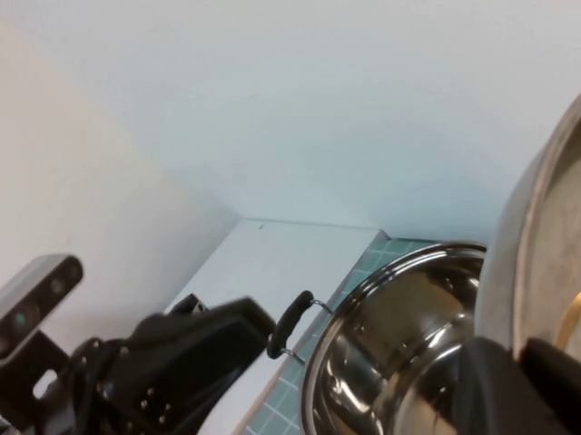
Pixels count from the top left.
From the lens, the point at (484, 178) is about 584 mm away.
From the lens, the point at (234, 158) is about 970 mm away.
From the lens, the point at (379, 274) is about 559 mm away.
